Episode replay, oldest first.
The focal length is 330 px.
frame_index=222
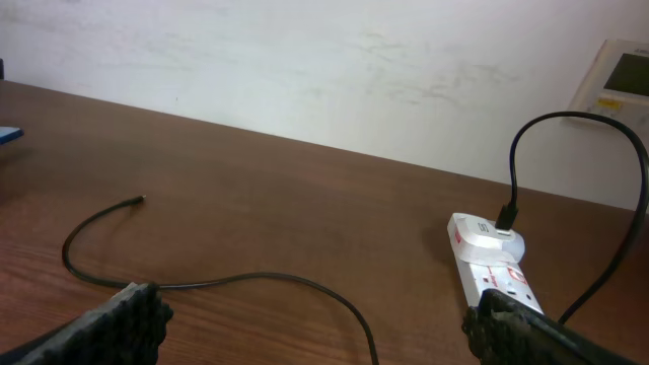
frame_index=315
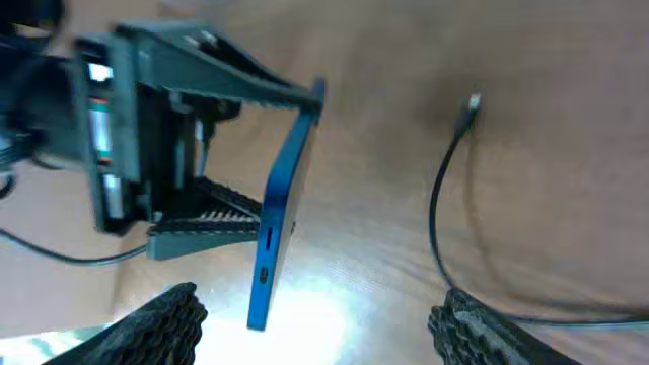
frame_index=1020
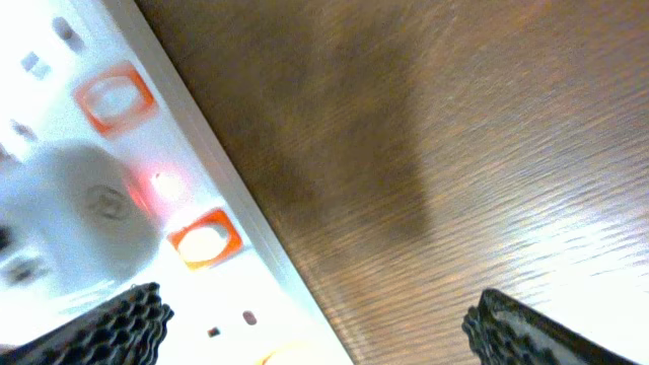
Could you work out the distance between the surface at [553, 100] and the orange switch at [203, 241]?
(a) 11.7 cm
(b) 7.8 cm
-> a
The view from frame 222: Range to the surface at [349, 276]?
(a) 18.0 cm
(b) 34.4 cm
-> b
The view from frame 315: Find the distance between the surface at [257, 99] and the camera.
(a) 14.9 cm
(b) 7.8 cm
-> a
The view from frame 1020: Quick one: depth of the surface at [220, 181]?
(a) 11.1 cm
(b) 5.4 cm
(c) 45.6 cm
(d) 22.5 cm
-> a
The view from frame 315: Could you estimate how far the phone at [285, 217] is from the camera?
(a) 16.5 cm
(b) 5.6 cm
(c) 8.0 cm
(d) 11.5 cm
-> d
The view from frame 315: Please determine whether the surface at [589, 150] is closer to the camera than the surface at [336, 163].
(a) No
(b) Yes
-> b
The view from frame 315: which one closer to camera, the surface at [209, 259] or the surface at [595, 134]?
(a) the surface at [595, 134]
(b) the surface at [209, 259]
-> a
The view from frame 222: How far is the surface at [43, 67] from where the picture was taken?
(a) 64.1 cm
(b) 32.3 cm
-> a
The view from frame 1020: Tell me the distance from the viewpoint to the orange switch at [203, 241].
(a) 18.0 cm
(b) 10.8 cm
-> b
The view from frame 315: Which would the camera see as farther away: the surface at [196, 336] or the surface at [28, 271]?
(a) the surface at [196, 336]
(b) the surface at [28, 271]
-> b
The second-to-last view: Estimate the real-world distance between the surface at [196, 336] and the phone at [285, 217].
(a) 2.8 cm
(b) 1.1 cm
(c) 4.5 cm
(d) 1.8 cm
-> c
